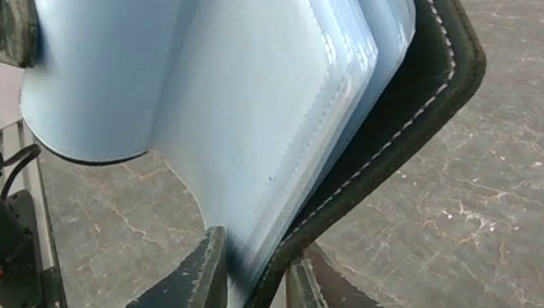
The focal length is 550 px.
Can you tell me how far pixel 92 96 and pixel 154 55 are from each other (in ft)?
0.074

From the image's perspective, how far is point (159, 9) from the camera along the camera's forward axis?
0.435ft

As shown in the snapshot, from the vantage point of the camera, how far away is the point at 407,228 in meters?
0.407

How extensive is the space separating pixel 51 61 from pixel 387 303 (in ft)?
0.914

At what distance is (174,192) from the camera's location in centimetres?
52.6

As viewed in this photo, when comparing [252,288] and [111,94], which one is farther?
[111,94]

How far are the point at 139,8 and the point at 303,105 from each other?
52 millimetres

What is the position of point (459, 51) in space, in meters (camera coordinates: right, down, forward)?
(0.033, -0.018, 0.097)

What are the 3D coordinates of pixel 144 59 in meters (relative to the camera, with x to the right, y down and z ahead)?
(-0.033, -0.024, 0.142)

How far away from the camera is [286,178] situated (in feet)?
0.371

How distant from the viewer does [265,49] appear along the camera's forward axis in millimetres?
116

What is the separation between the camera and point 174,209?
0.507 m

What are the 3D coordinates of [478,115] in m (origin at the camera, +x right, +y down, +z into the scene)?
(0.182, -0.034, 0.489)

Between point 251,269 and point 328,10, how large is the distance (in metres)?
0.060

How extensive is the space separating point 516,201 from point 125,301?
0.306 metres

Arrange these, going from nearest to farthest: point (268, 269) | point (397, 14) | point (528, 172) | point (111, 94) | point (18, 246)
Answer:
point (397, 14) < point (268, 269) < point (111, 94) < point (528, 172) < point (18, 246)

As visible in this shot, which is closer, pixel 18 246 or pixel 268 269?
pixel 268 269

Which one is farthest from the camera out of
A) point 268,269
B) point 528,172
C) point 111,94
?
point 528,172

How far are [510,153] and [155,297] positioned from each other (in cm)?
40.5

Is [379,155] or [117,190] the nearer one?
[379,155]

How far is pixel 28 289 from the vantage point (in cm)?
45.7

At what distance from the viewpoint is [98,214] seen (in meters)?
0.534

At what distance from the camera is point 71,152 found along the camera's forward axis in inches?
6.48
